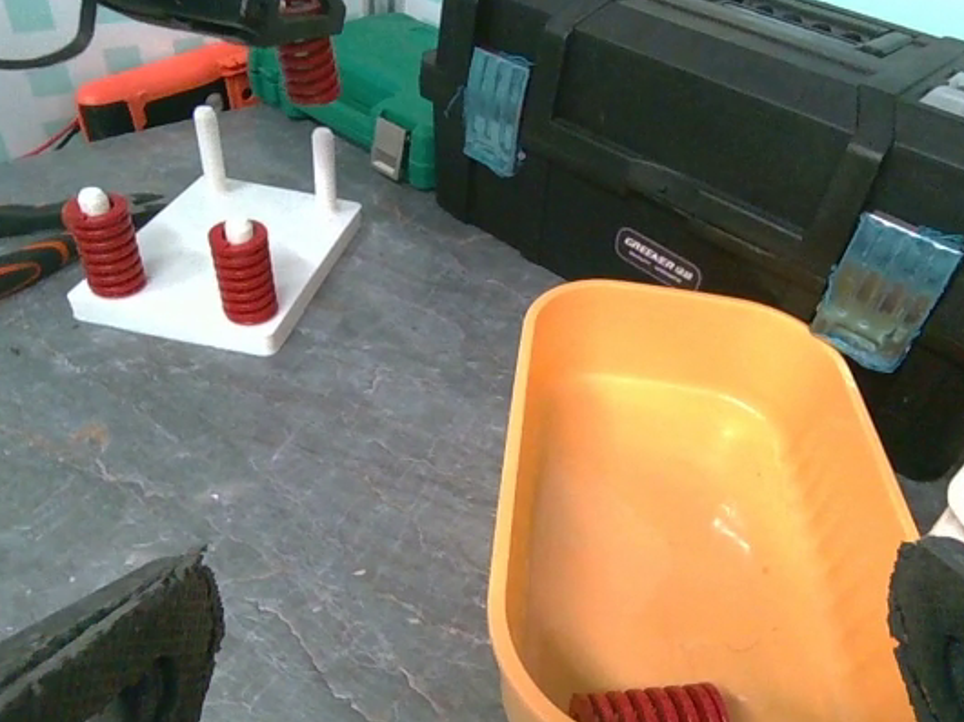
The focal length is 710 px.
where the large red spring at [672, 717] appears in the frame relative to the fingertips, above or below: below
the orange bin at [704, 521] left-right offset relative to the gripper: right 82 mm
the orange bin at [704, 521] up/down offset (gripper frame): down 161 mm
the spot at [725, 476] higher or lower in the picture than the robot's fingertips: higher
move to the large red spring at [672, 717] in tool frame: right 47 mm, down 152 mm, forward 88 mm
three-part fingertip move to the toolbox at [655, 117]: right 62 mm, up 8 mm, forward 326 mm
